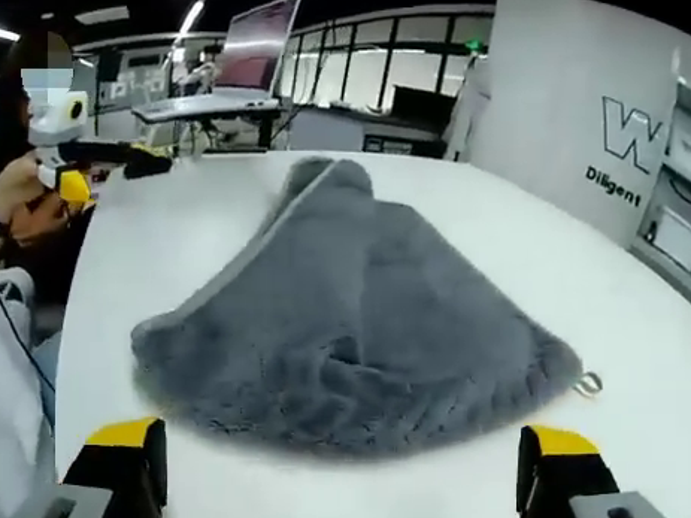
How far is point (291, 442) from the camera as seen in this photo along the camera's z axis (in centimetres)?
13.9

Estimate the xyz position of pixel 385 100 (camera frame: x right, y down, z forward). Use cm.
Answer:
(62.4, -242.7, 438.5)

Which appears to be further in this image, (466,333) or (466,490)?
(466,333)

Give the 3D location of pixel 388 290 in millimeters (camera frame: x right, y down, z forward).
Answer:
(38, 27, 272)

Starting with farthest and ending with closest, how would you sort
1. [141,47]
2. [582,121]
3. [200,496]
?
1. [141,47]
2. [582,121]
3. [200,496]

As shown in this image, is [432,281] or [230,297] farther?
[432,281]

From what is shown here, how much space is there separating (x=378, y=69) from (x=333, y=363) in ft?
16.951

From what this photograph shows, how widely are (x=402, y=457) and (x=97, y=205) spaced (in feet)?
1.642

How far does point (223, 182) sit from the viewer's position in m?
0.491

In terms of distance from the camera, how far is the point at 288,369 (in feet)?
0.589

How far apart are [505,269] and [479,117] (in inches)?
104.32

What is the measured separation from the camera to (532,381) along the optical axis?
195 millimetres

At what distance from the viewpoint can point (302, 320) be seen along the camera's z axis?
21.6 centimetres

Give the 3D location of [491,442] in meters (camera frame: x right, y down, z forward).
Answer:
(0.093, 0.113, 0.159)

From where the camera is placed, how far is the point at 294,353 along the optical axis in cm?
18.9

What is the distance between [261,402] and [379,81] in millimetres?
5119

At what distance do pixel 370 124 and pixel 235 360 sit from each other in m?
2.347

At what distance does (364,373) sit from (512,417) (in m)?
0.106

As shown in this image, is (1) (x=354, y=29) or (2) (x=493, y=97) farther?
(1) (x=354, y=29)

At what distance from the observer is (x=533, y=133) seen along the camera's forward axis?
7.236 ft

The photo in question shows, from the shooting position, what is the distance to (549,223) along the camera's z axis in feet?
2.209

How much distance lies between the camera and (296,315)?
0.219 m

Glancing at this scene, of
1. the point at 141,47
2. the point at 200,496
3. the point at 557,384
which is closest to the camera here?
the point at 200,496
